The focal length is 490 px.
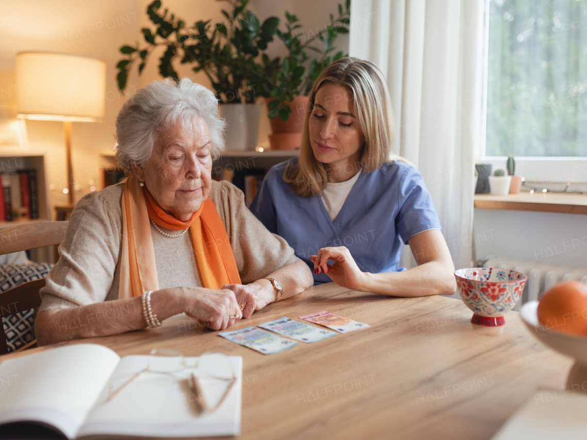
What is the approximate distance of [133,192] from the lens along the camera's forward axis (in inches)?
54.1

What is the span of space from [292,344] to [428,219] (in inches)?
30.7

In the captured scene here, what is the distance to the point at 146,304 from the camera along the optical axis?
108 cm

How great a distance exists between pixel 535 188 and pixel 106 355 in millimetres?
1912

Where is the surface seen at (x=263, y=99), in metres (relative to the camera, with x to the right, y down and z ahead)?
(-0.19, -0.75, 3.04)

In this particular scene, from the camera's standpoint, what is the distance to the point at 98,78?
3.23 meters

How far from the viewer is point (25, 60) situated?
296 cm

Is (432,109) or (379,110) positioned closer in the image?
(379,110)

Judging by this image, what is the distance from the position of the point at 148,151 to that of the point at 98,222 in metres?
0.24

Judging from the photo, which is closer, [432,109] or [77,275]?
[77,275]

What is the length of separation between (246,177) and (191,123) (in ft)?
4.71

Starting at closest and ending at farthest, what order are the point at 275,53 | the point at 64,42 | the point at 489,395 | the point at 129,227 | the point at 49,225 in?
the point at 489,395, the point at 129,227, the point at 49,225, the point at 275,53, the point at 64,42

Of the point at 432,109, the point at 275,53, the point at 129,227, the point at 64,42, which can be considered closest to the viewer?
the point at 129,227

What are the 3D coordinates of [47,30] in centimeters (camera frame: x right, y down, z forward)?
(-173, -133, 343)

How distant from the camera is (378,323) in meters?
1.11

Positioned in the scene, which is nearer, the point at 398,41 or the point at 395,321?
the point at 395,321

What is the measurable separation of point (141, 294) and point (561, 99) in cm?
181

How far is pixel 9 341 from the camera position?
67.7 inches

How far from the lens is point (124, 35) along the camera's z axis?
384cm

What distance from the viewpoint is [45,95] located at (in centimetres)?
298

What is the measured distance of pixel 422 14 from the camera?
6.84ft

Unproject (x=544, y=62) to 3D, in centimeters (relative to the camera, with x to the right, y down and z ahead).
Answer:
(105, -66, 203)

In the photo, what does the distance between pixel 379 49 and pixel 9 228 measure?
1.66m
